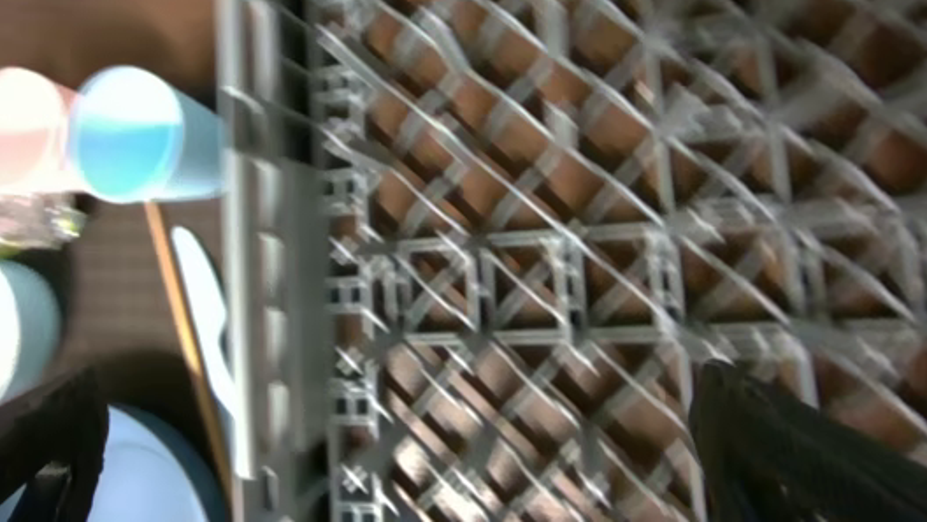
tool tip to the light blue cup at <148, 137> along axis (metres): 0.276
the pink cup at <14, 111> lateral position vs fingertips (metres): 0.247 left
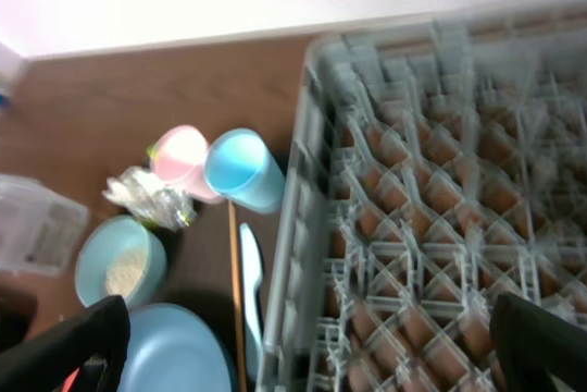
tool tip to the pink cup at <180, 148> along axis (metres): 0.349
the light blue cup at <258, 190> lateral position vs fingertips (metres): 0.061 left
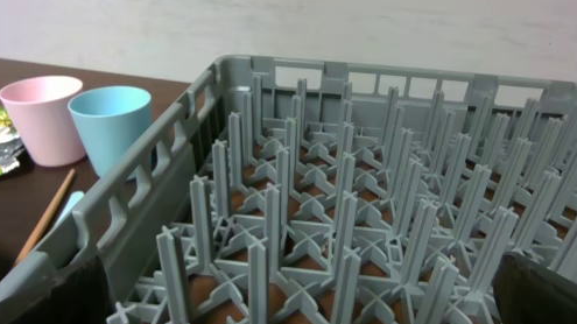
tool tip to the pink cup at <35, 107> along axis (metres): 0.277
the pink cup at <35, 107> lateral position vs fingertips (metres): 0.264 left
